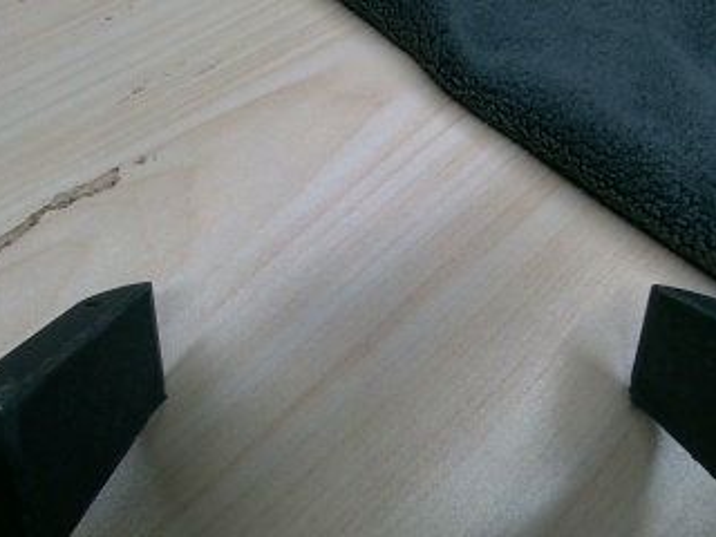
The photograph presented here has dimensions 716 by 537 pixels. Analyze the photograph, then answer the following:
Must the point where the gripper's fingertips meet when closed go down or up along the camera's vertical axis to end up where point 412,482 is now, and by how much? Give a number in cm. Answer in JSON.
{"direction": "down", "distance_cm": 3.2}

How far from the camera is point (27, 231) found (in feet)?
0.370

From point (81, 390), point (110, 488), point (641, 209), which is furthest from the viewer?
point (641, 209)

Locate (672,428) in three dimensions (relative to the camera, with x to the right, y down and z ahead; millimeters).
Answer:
(51, 26, 78)

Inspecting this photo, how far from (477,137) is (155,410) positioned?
0.099 metres

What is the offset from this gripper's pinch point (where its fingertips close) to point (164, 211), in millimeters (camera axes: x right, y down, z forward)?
(-55, -21, 2)

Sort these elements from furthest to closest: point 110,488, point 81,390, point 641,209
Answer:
point 641,209
point 110,488
point 81,390

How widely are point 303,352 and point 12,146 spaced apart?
9.5cm

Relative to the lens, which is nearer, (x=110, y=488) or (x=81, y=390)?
(x=81, y=390)

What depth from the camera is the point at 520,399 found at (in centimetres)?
9.6

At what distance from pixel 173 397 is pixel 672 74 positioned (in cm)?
14.4

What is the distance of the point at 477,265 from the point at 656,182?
46 millimetres

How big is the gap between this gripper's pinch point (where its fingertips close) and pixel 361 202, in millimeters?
25

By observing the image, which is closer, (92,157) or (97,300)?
(97,300)

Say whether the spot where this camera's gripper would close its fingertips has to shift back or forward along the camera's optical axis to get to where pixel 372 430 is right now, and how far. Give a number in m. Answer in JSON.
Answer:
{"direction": "back", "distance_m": 0.020}

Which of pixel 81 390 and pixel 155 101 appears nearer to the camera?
pixel 81 390

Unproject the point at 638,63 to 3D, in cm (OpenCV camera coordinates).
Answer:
(7.4, -5.4, 12.8)

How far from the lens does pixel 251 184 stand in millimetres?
119

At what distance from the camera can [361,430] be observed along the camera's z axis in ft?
0.306

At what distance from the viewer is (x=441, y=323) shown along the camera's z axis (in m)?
0.103

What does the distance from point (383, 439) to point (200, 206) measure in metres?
0.068

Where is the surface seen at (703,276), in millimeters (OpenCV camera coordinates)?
(78, 2, 109)

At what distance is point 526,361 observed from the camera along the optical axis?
10.0cm

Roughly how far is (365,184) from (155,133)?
2.26 inches

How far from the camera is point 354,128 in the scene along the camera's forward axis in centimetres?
12.7

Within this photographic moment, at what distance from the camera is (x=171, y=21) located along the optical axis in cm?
14.6

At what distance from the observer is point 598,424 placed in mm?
94
